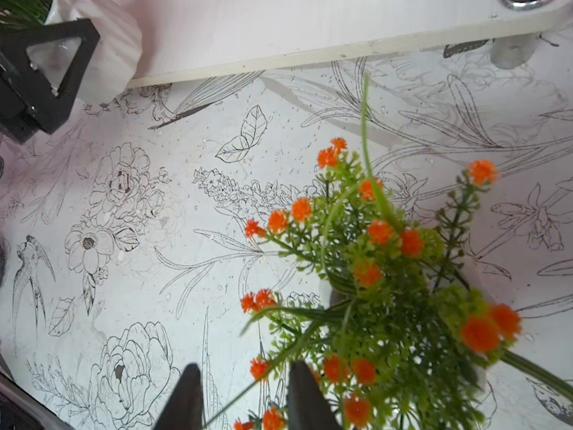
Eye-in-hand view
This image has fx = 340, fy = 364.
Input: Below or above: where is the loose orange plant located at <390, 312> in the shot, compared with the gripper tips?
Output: The loose orange plant located at <390, 312> appears above the gripper tips in the shot.
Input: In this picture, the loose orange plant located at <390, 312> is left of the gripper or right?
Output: The loose orange plant located at <390, 312>? right.
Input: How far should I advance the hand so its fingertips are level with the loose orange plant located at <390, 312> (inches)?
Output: 1.2 in forward.
